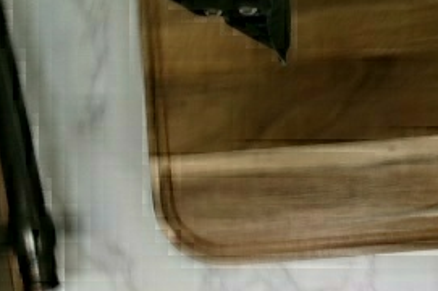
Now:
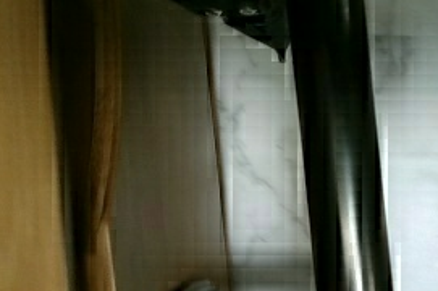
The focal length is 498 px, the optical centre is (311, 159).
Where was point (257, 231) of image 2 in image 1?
hidden
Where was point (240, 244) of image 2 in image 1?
hidden
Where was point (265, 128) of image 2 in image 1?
hidden
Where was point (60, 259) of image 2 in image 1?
out of view
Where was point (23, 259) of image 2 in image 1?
out of view
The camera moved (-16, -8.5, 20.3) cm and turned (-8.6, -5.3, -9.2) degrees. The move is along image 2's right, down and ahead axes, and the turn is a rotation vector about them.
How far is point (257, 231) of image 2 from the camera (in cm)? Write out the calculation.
Match in image 1: hidden, so can't triangulate
Depth ~ 21.4 cm
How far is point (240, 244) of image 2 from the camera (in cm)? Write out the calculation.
Match in image 1: hidden, so can't triangulate
Depth ~ 21.4 cm
